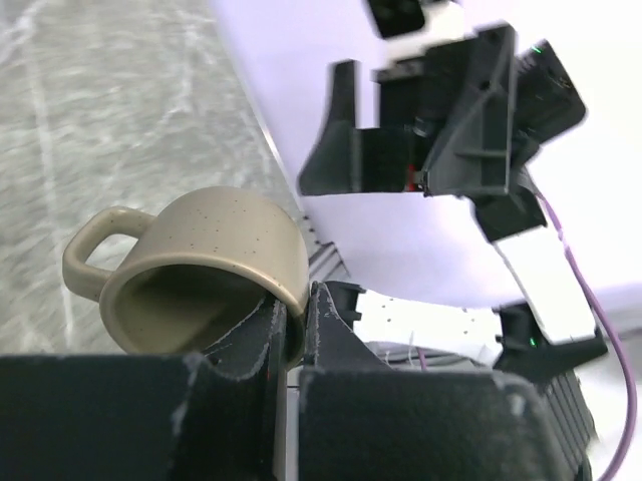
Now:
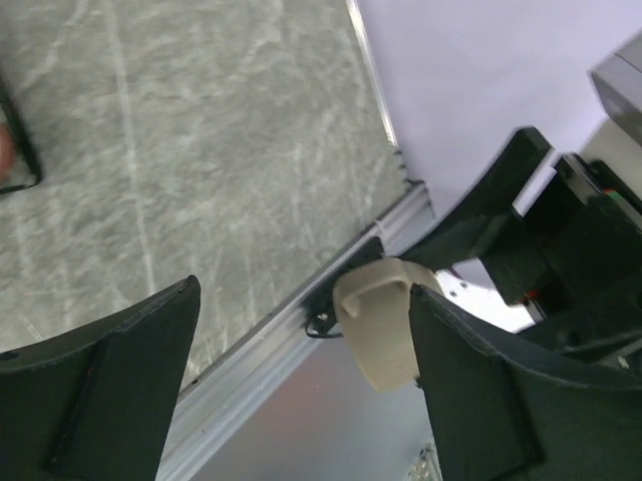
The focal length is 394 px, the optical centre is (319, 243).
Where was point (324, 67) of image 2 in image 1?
[231, 138]
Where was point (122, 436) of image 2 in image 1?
on the gripper
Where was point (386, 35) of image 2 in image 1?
[280, 121]
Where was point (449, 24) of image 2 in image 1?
hidden
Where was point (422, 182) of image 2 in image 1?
[332, 243]
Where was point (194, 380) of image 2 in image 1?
hidden
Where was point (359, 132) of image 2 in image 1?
[269, 194]
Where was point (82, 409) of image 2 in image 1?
on the gripper
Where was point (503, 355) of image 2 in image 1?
on the gripper
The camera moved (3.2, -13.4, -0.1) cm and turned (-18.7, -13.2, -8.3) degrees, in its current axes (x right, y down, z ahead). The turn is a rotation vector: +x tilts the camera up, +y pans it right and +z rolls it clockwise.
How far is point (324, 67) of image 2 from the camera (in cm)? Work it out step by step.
Same point in image 1: (231, 138)
Lens distortion: small
Without the rotation = (231, 138) rotated by (18.7, 13.2, 8.3) degrees = (346, -22)
Parallax in y = -22 - 67 = -89 px
Pixels from centre = -22 - 243 = -265 px
Depth = (focal length × move down - pixels from centre × move ahead) / parallax = (394 × (-13.4) - (-265) × (-0.1)) / (-89) = (-5279.6 - 26.5) / (-89) = -5306.1 / (-89) = 59.6 cm
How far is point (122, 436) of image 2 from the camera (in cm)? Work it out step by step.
Same point in image 1: it moves with the camera, so can't triangulate
Depth ≈ 9.4 cm
